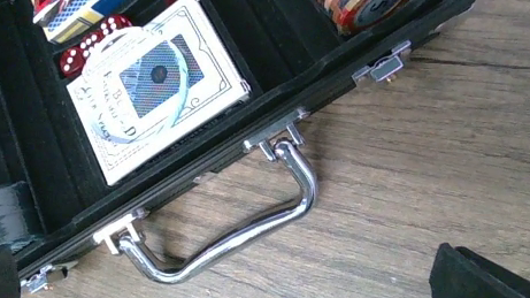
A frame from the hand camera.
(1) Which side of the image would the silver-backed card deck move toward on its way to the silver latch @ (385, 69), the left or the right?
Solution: right
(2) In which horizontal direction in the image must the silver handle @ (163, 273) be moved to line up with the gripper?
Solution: right
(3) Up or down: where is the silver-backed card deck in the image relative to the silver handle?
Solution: up
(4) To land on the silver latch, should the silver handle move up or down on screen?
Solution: up
